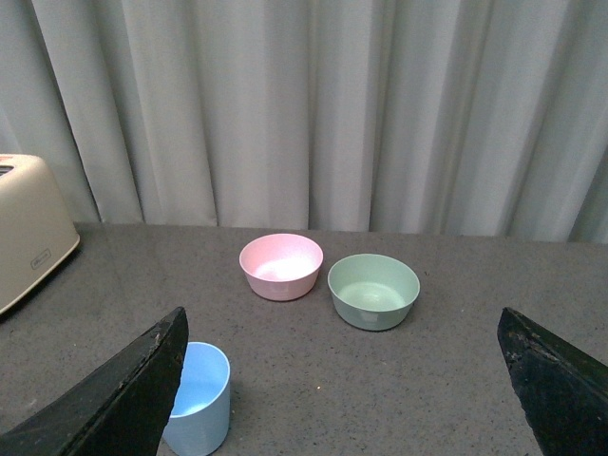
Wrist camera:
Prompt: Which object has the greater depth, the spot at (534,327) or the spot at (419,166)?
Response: the spot at (419,166)

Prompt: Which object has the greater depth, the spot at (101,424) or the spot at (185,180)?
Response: the spot at (185,180)

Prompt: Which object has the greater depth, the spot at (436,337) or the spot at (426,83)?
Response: the spot at (426,83)

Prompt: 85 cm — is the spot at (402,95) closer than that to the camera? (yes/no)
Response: yes

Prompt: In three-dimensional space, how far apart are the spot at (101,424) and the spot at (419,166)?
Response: 64.6 cm

